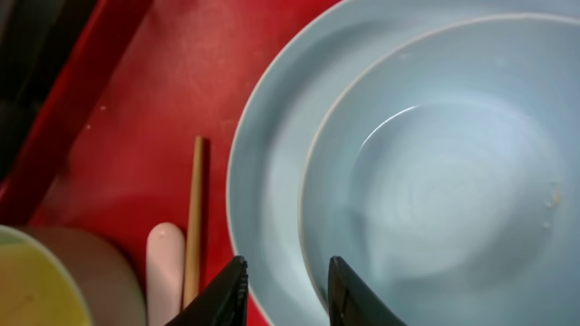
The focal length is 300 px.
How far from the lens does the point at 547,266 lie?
124mm

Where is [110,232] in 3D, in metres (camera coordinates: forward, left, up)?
(0.171, 0.104, -0.041)

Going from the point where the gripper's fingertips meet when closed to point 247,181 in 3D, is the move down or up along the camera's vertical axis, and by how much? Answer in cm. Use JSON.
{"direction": "up", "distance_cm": 2.6}

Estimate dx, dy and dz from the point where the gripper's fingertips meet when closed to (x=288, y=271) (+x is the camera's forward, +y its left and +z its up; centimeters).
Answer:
(5.0, -0.1, -1.9)

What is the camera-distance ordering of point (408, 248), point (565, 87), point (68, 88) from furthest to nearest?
point (68, 88) > point (408, 248) > point (565, 87)

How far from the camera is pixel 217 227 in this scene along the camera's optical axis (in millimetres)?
158

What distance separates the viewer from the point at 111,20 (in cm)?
15.9

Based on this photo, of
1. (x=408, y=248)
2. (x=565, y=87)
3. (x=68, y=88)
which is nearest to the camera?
(x=565, y=87)

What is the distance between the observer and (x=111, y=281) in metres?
0.140

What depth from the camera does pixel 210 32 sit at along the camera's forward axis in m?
0.158

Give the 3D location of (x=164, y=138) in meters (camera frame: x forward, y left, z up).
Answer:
(0.164, 0.069, 0.014)

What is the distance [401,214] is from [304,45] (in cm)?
8.9

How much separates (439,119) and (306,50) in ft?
0.221

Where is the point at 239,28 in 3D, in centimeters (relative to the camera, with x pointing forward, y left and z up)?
(15.5, 2.5, 7.1)

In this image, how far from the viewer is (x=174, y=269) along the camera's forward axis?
156 mm

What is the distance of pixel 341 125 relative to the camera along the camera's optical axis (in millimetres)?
132

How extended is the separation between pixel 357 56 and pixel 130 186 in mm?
142

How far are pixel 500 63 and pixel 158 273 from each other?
0.188 metres

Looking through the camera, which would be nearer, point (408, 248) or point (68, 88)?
point (408, 248)

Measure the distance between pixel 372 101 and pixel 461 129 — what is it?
4.2 centimetres

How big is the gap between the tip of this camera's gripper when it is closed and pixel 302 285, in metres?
0.057

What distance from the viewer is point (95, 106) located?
17.2 centimetres

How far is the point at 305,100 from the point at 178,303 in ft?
0.419

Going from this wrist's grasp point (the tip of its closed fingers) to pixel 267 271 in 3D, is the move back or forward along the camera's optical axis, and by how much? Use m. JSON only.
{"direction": "forward", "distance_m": 0.046}

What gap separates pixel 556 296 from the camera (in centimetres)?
12.0

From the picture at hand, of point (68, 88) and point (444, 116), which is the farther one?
point (68, 88)

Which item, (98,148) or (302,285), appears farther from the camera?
(98,148)
